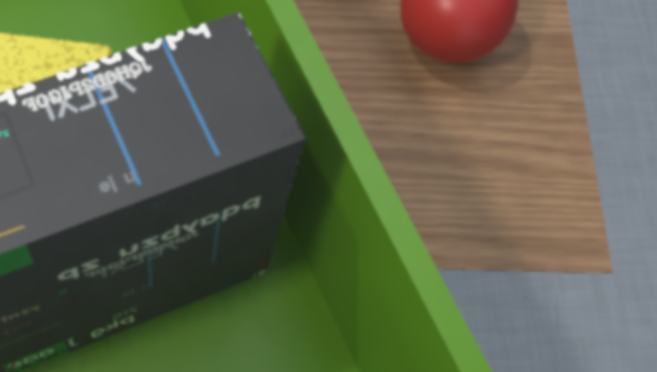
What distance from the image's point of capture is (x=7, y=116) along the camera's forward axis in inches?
12.01

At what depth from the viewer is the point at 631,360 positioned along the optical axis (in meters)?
0.472

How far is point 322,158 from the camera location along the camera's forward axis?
1.241ft

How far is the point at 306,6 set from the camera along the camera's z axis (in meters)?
0.515

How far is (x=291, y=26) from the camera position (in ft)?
1.208
